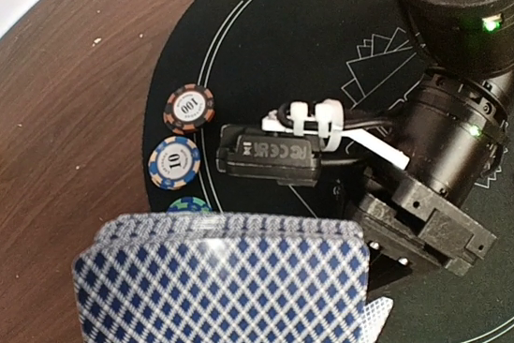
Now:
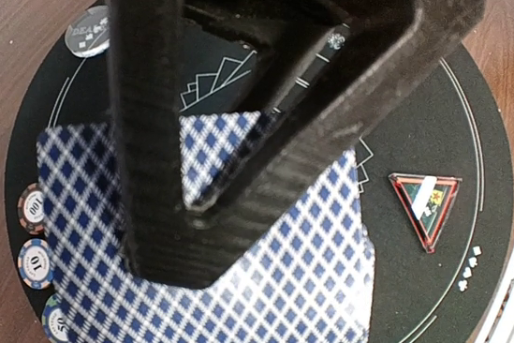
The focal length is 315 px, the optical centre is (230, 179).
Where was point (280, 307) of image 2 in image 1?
out of view
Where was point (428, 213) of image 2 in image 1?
out of view
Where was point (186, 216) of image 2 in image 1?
moved
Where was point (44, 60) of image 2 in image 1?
out of view
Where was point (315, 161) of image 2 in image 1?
moved
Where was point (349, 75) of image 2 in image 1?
moved
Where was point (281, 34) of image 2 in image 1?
moved
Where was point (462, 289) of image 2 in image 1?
out of view
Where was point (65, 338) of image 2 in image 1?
hidden
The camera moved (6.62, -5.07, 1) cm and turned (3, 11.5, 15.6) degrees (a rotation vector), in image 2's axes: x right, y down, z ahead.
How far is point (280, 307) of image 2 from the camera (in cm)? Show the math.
In image 1: out of view, so can't triangulate
Estimated depth: about 5.9 cm
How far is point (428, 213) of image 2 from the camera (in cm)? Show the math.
In image 1: out of view, so can't triangulate
Estimated depth: about 21.6 cm
